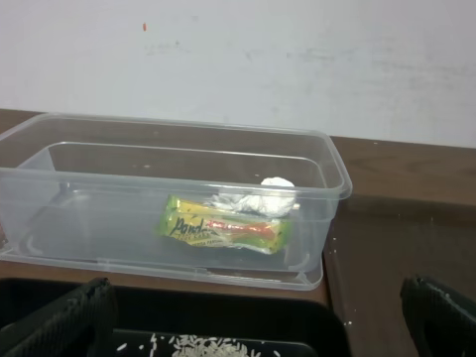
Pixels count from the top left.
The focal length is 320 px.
| the green-and-orange wrapper at 223,228 ahead of fingertips along the approach axis (cm) | 16.1 |
| forward distance from the jaw tips along the approach axis to the crumpled white scrap at 273,194 (cm) | 15.1 |
| the green-and-orange wrapper at 223,228 left/right from fingers (cm; positive means right) | -2.9 |
| the crumpled white scrap at 273,194 left/right from fingers (cm; use signs: + is right) | 1.3 |
